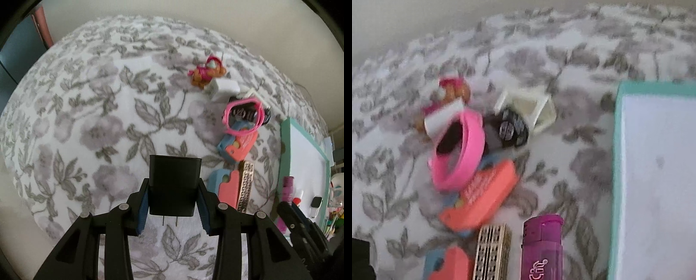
please estimate depth for the purple lighter seen at 541,247
I need it in centimeters. Digits only. -> 11.6
What depth would a depth sensor at the camera report for the teal-rimmed white tray seen at 619,171? I need it in centimeters. Digits only. -> 17.8
what is distance of the gold patterned bar seen at 489,274 to the camera
I need it in centimeters. Digits only. -> 16.4
What's the camera depth reading for the spot at 604,168? I need it in centimeters. Digits only. -> 20.9
What's the spatial distance between the teal-rimmed white tray seen at 619,171 and the purple lighter seen at 541,247? I need it in centimeters. Digits only. -> 8.9
Does the spot at 498,74 appear deeper in the image than the spot at 546,30? (Y/N) -> N
